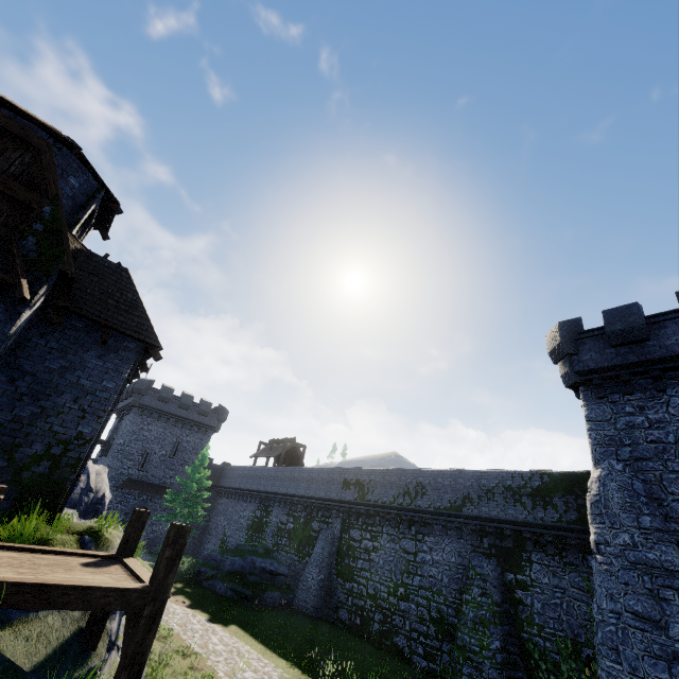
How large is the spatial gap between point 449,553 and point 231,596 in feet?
51.8

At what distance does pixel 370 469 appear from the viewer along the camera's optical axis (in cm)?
2702

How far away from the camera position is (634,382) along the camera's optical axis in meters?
14.8

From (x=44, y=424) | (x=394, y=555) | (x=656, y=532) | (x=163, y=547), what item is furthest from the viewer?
(x=394, y=555)

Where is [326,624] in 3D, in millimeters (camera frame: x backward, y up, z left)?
(-22750, -19089, 889)

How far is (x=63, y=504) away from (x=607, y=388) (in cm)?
2128

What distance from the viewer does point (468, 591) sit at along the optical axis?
17.8m

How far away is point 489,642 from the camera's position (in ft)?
52.2

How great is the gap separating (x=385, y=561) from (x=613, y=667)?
46.0 feet

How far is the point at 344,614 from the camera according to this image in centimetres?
2362

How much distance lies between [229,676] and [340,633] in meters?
10.8

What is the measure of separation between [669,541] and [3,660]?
1816cm

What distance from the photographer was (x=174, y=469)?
40.6 metres

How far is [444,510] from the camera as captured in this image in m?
21.1

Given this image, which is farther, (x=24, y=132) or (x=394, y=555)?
(x=394, y=555)

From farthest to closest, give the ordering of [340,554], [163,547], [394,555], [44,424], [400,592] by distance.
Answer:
1. [340,554]
2. [394,555]
3. [400,592]
4. [44,424]
5. [163,547]

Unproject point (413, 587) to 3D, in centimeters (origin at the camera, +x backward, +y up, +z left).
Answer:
(-2098, -1531, -456)

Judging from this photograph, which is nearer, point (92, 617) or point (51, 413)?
point (92, 617)

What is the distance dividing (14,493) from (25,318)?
4.84m

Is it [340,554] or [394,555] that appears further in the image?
[340,554]

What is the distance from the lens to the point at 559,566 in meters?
16.3

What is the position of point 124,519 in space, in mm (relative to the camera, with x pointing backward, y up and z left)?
(-42594, -22561, 26954)

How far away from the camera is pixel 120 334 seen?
11.8 metres
